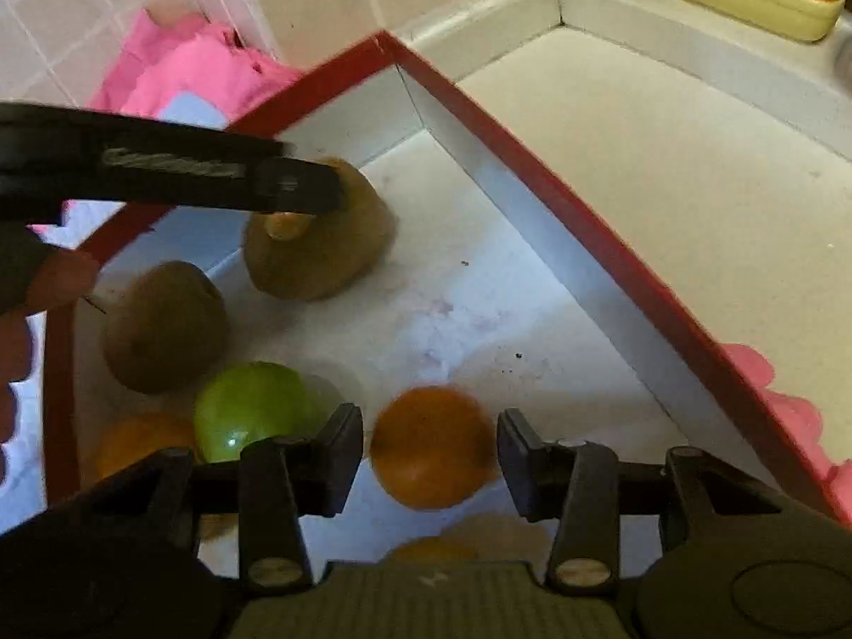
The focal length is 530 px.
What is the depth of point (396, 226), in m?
0.248
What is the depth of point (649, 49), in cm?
34.7
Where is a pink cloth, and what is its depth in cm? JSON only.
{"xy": [192, 55], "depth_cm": 33.9}
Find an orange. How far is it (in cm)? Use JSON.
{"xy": [430, 443], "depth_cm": 12.3}
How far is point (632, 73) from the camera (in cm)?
34.6
